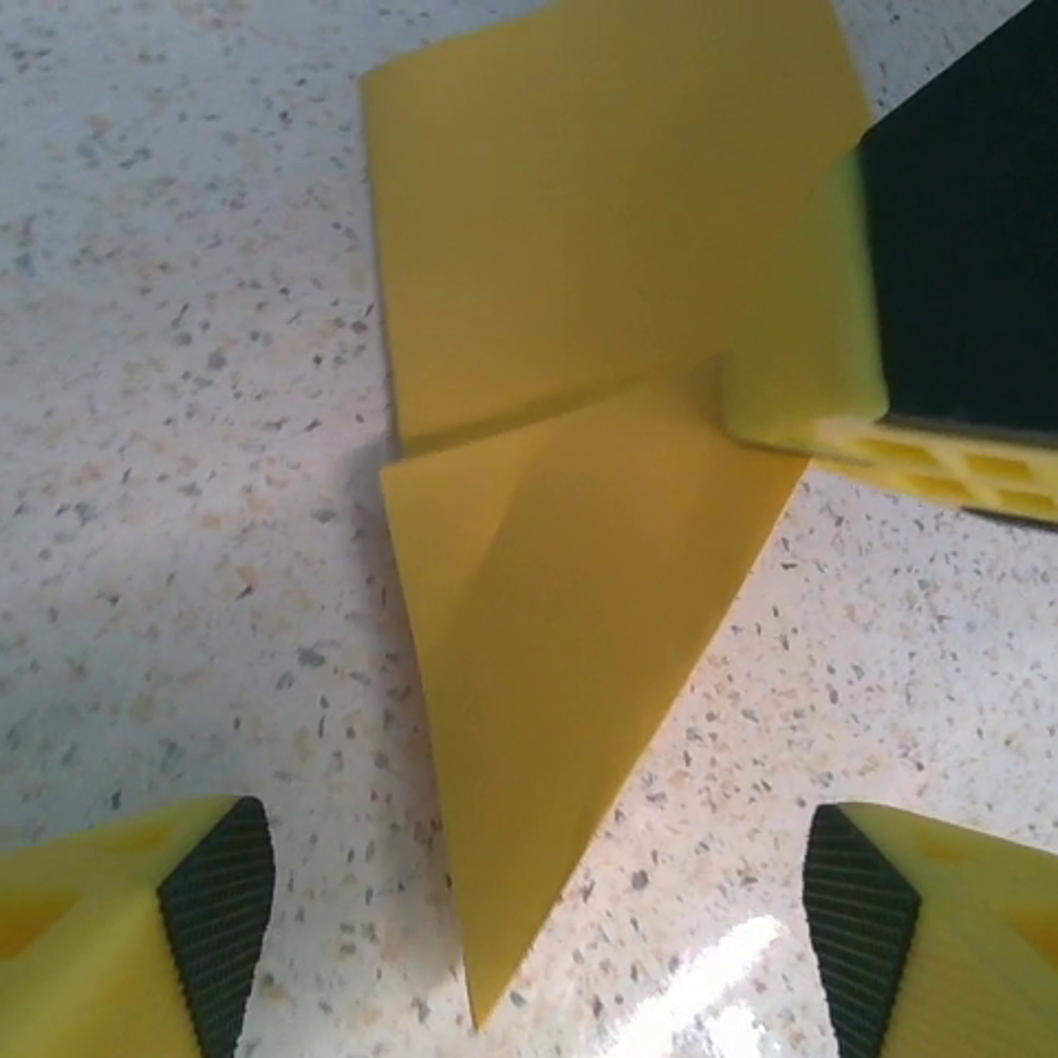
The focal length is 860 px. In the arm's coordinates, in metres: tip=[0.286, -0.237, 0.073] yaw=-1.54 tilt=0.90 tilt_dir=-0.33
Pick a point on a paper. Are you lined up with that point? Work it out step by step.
Paper: pixel (594, 166)
Going straight down, the gripper lands at: (393, 840)
Gap right in the picture: about 0.034 m
Gap up in the picture: about 0.145 m
Picture right, in the arm's axes = (cos(yaw), sin(yaw)) = (cos(-1.54), sin(-1.54)) = (0.031, -1.000)
Picture up, in the arm's axes = (-sin(yaw), cos(yaw)) = (1.000, 0.031)
Move = gap right * picture right + gap up * picture up = 0.034 * (0.031, -1.000) + 0.145 * (1.000, 0.031) = (0.146, -0.030) m
Goal = tip + move = (0.286, -0.237) + (0.146, -0.030) = (0.432, -0.267) m
Distance to move = sqrt(0.146^2 + (-0.030)^2) = 0.149 m
Lined up (within 0.02 m)? 0.149 >= 0.02, so no
